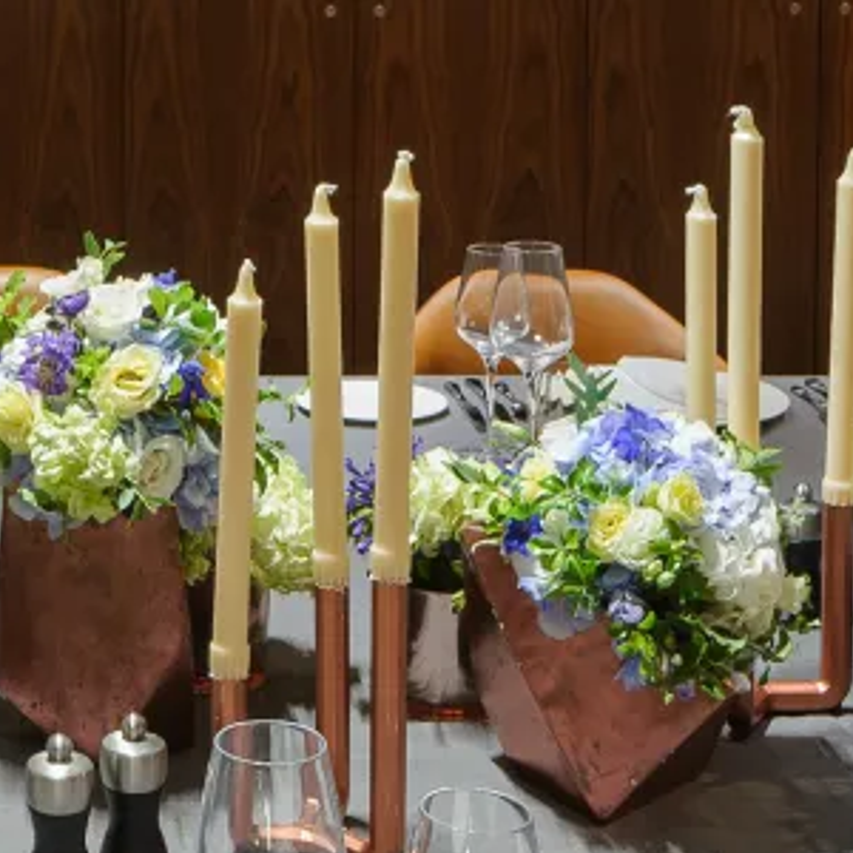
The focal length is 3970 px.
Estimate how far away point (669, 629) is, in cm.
297.4
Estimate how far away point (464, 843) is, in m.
2.44
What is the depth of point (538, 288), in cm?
334.2
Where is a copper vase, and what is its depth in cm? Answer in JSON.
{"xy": [575, 700], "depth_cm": 303.1}
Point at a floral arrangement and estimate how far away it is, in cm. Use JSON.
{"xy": [123, 413], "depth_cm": 303.1}
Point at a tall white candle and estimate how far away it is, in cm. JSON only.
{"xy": [396, 373], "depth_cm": 277.4}
